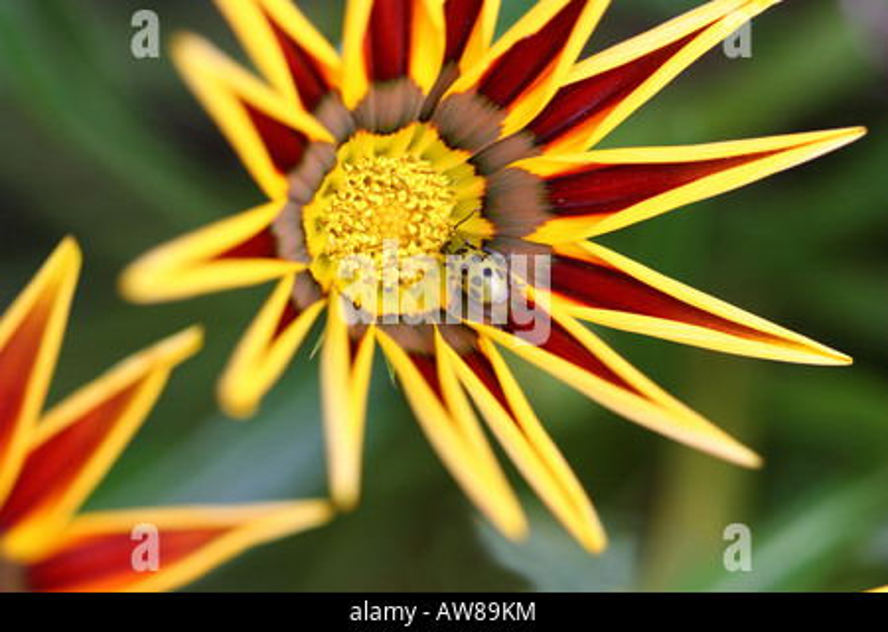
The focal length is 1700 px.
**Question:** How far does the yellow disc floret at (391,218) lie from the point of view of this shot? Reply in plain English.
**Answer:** That's 0.151 meters.

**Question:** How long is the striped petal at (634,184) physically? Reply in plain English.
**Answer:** 0.033 meters, roughly.

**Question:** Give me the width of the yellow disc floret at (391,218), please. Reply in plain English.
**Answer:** About 0.016 meters across.

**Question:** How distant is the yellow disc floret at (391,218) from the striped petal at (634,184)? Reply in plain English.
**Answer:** approx 0.022 meters

